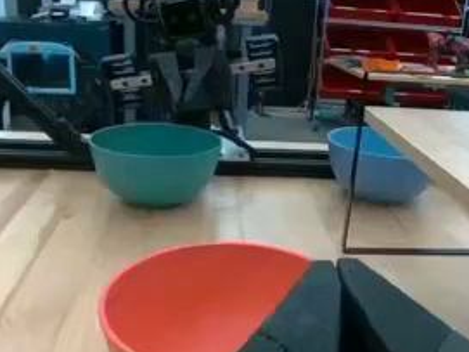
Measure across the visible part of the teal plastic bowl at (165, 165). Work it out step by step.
Physical size ~ 12.7 cm
Edge pixels: (96, 165), (215, 165)
Apparent size = 215 - 96 = 119 px
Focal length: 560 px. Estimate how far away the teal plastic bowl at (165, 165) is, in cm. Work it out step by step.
Distance from the camera = focal length * physical size / apparent size = 560 * 12.7 / 119 = 59.8 cm
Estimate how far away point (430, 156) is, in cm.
36.7
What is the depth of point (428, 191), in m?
0.762
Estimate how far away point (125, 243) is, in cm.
53.9
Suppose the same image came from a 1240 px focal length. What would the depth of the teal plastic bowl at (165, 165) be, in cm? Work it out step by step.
Distance from the camera = focal length * physical size / apparent size = 1240 * 12.7 / 119 = 132.3 cm
